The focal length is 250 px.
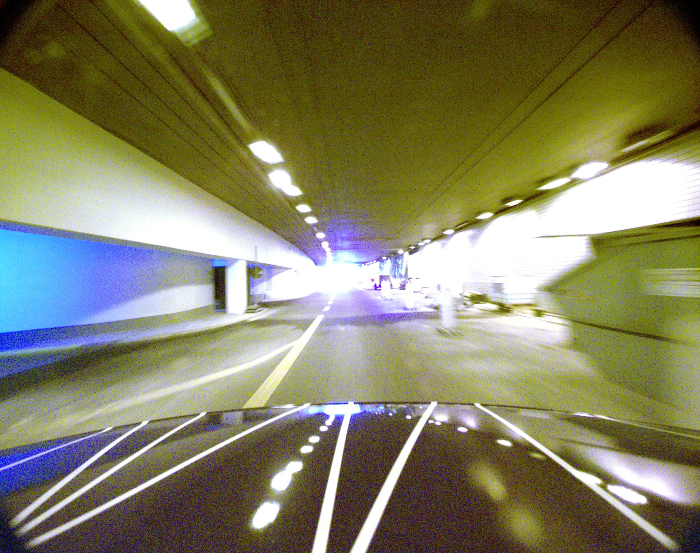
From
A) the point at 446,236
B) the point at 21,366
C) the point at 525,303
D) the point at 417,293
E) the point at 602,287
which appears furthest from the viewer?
the point at 417,293

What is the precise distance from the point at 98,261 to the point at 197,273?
3092mm

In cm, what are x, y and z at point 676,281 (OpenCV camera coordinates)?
(338, 2, 255)

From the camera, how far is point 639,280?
2856 mm

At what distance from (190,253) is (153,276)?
209 cm

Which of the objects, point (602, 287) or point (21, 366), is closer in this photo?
point (602, 287)

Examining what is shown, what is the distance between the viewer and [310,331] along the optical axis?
791cm

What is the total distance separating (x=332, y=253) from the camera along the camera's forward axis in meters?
28.4

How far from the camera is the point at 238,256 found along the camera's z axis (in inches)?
400

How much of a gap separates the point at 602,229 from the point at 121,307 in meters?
14.1

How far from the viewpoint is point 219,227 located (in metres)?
8.72

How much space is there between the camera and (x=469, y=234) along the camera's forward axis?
1454 cm

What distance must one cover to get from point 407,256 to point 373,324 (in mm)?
20827

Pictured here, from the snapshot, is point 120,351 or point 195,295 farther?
point 195,295

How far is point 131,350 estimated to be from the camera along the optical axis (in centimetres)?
642

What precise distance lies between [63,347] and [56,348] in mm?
124

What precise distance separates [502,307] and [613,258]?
685 cm

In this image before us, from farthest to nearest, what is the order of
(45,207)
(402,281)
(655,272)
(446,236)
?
1. (402,281)
2. (446,236)
3. (45,207)
4. (655,272)

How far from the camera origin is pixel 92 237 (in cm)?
441

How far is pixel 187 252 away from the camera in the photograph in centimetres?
696

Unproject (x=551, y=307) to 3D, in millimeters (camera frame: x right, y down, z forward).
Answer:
(3439, 481, 4225)

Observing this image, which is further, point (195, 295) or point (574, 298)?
point (195, 295)

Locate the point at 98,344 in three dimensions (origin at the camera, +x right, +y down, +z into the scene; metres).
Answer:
(-6.76, 1.76, 6.58)
